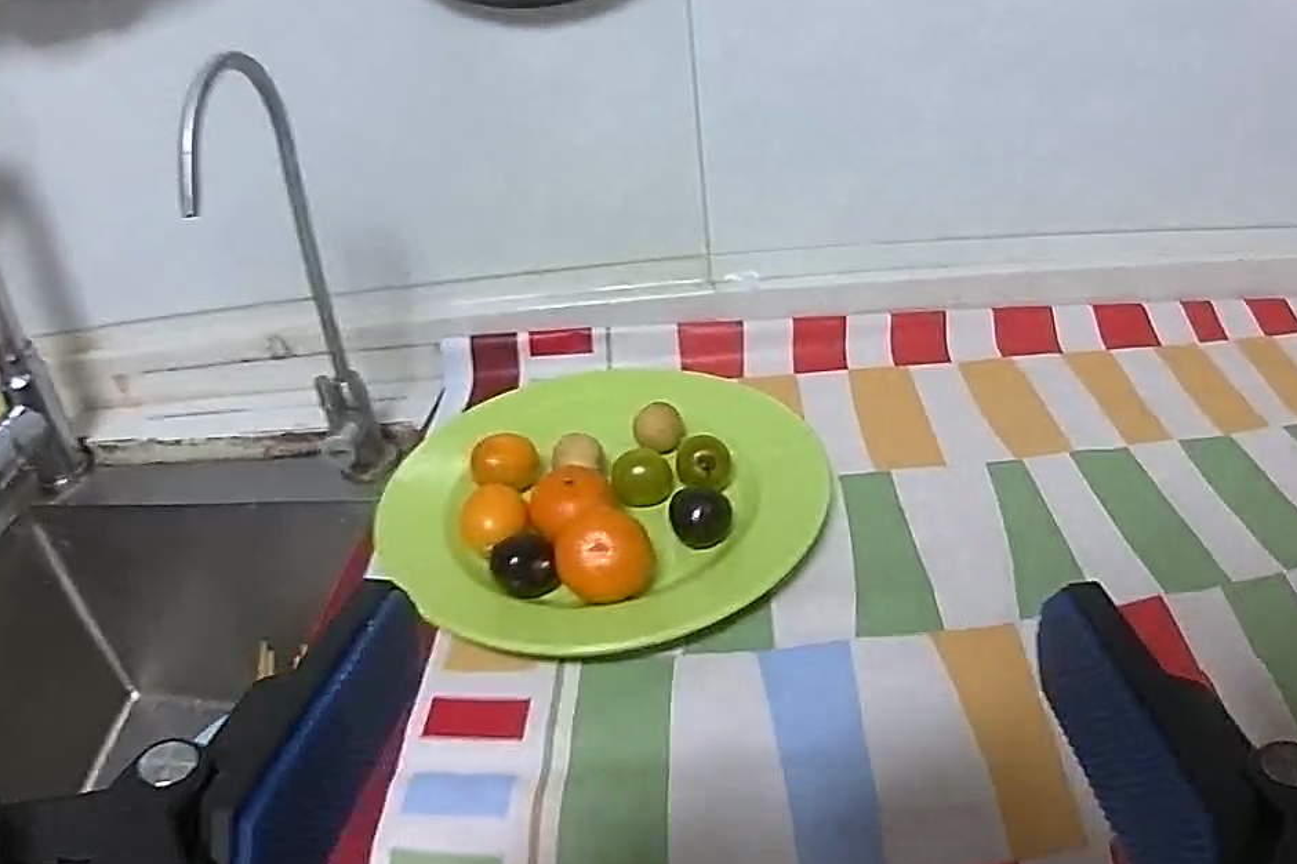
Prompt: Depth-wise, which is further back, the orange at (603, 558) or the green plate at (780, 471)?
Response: green plate

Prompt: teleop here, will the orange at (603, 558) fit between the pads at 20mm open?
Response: No

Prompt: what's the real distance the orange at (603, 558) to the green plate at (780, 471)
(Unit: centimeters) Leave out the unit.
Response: 11.1

